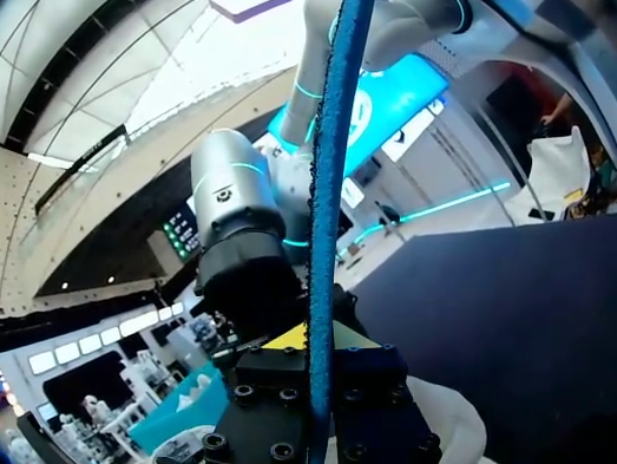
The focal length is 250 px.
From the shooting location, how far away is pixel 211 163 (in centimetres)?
27.3

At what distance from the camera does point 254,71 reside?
5293 millimetres

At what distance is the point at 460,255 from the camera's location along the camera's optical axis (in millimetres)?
476

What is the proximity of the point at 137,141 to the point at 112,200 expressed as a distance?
1.892 meters

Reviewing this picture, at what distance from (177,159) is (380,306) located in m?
6.459

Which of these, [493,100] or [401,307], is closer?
[401,307]

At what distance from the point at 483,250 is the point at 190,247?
7.300 m

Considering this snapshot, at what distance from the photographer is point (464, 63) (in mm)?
1707

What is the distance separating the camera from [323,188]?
59 millimetres

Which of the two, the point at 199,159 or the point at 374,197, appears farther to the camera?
the point at 374,197

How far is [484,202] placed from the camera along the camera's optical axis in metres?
2.719

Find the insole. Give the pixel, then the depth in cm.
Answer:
(325, 222), 6.1 cm

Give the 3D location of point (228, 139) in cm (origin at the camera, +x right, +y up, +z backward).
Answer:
(-10.7, 12.1, -30.3)

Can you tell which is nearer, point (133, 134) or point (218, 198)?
point (218, 198)

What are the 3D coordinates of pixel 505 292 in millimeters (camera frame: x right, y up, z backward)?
(271, -86, -259)

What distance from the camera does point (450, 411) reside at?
0.099m

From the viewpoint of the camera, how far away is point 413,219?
499.0 centimetres

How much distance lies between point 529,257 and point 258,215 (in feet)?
1.249
